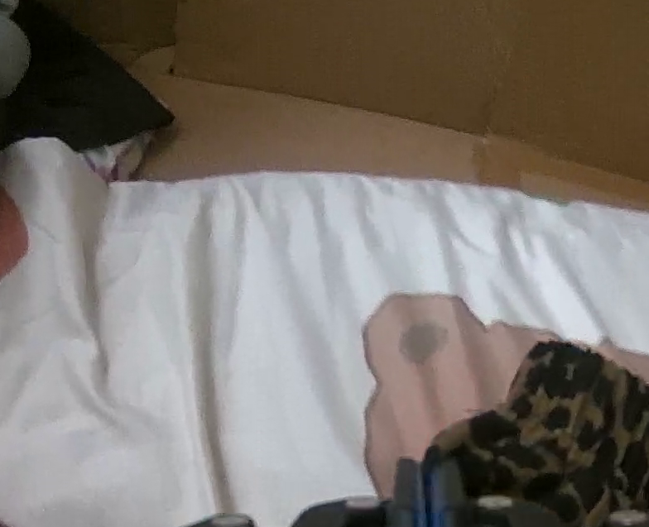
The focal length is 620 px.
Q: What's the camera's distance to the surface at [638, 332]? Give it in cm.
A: It's roughly 36.6 cm from the lens.
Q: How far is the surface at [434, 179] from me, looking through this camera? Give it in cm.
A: The surface at [434, 179] sits about 48.1 cm away.
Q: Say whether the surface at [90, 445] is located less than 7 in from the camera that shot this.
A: no
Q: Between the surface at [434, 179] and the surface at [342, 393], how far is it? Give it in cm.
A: Close to 22.2 cm.
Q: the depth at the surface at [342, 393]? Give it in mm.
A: Estimated at 321 mm.
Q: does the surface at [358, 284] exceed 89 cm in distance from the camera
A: no
